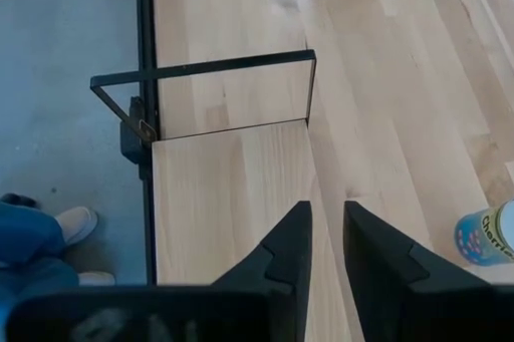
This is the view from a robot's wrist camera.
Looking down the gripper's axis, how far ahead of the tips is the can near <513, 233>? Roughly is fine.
19 centimeters
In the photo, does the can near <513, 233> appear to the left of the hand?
no
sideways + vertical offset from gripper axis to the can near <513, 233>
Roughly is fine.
right 21 centimeters, down 13 centimeters
